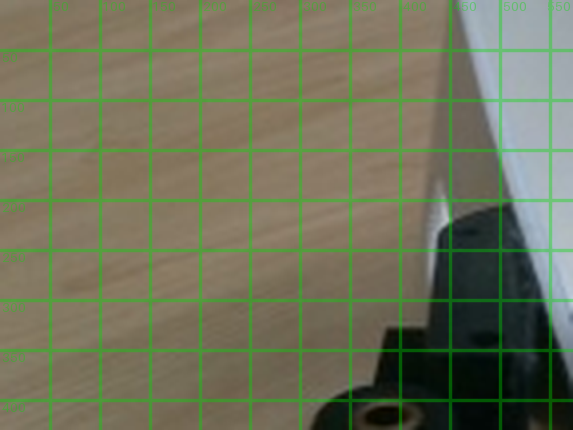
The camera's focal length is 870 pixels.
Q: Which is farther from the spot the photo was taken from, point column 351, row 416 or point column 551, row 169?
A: point column 551, row 169
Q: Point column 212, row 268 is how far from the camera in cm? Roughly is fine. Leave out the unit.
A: 29
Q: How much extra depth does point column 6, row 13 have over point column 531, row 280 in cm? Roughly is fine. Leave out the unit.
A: 32
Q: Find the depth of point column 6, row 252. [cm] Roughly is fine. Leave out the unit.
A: 30
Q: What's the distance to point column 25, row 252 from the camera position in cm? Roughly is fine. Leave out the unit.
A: 30
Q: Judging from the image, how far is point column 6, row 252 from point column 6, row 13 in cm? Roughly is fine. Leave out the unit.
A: 15
